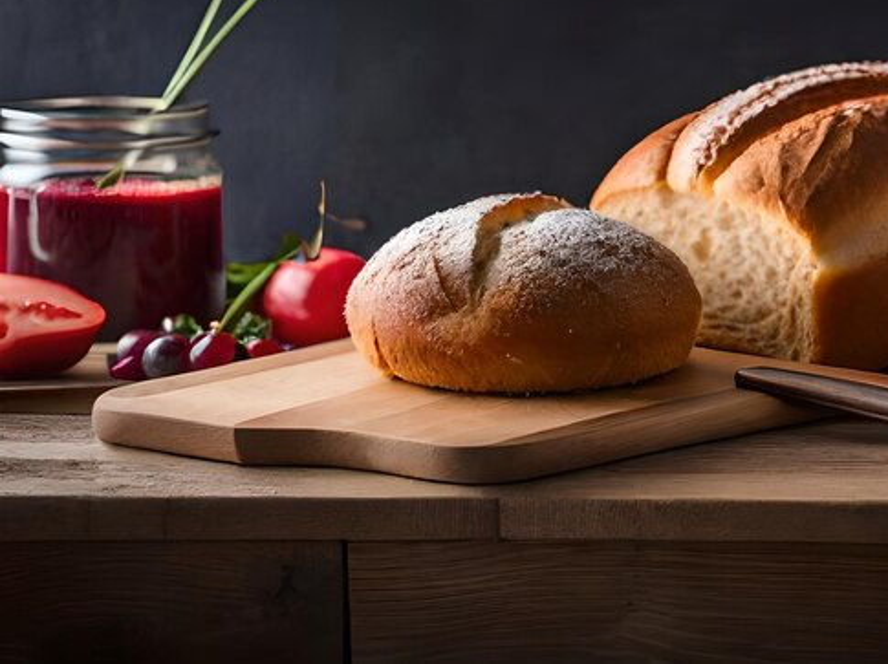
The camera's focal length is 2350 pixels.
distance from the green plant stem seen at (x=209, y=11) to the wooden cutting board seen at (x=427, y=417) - 32.6 centimetres.
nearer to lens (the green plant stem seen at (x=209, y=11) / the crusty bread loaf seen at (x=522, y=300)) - The crusty bread loaf.
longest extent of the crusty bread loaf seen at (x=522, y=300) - 13.6 centimetres.
